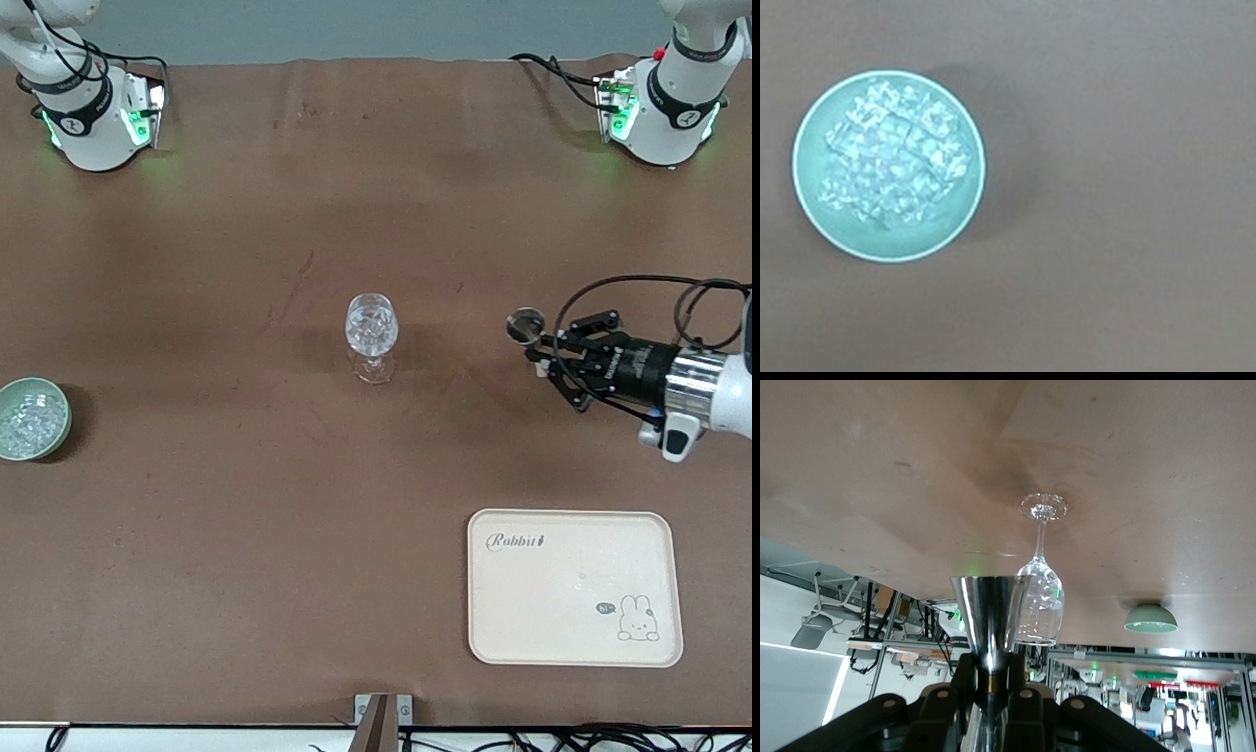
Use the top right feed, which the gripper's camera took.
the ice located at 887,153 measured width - 9.5 cm
